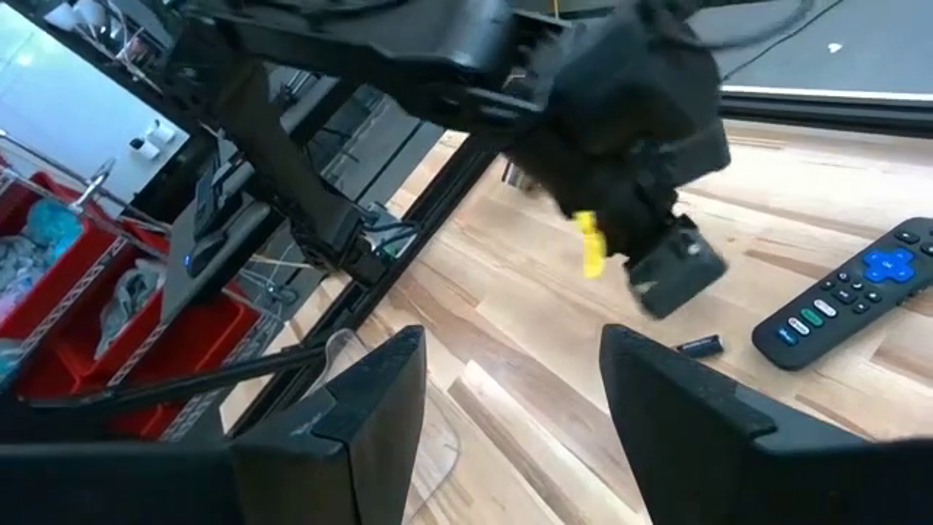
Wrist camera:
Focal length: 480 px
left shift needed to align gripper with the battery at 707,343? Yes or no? no
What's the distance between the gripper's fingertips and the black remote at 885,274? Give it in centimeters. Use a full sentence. Distance from the claw tips to the black remote at 885,274 is estimated at 33.4 centimeters.
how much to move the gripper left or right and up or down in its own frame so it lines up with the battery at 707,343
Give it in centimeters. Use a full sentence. To line the gripper up with the battery at 707,343 in its own frame, it should move 17.1 centimeters right and 13.2 centimeters down.
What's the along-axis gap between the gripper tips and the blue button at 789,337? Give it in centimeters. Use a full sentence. The forward offset of the blue button at 789,337 from the gripper's fingertips along the gripper's axis is 19.3 centimeters.
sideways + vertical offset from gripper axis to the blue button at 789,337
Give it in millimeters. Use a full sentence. The in-plane displacement from the gripper axis to the blue button at 789,337 amounts to 208 millimeters right and 108 millimeters down.
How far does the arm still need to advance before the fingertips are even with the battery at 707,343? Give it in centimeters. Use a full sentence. The approach-axis offset between the TCP and the battery at 707,343 is 22.8 centimeters.
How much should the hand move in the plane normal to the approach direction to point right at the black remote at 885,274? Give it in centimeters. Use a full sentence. To center the black remote at 885,274 on the tool axis, the gripper moves 26.4 centimeters right and 6.2 centimeters down.
